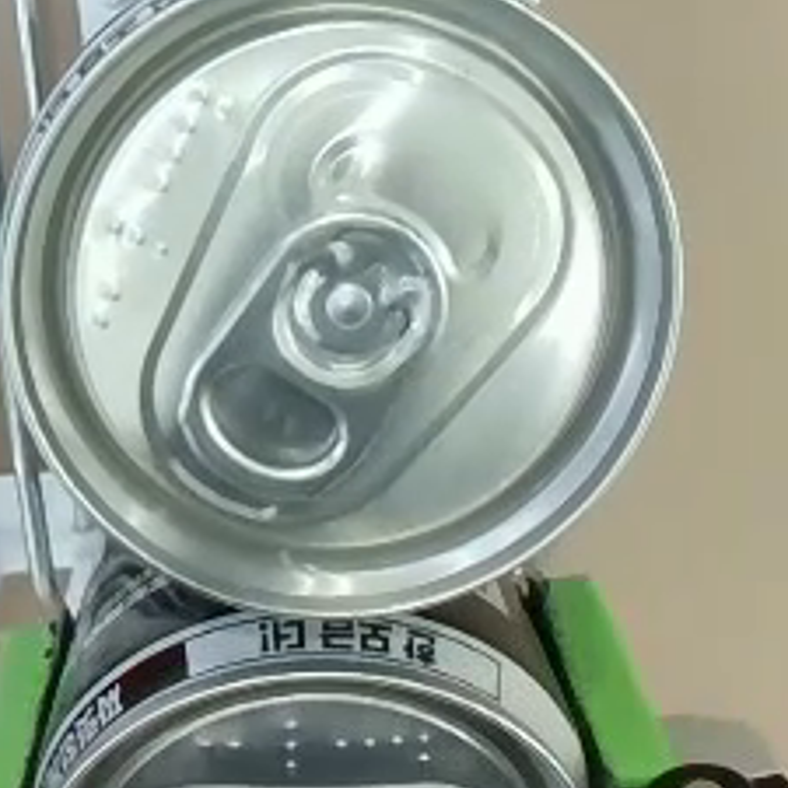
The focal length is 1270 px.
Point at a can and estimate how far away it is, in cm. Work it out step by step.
Location: (344, 271)
Opposite edges: (78, 61), (591, 501)
Size in pixels = sqrt((591 - 78)^2 + (501 - 61)^2) = 676 px
Physical size ≈ 5.6 cm
Depth = focal length * physical size / size in pixels = 1270 * 5.6 / 676 = 10.5 cm
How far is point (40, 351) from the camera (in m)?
0.101
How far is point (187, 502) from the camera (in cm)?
10.4
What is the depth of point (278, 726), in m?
0.101
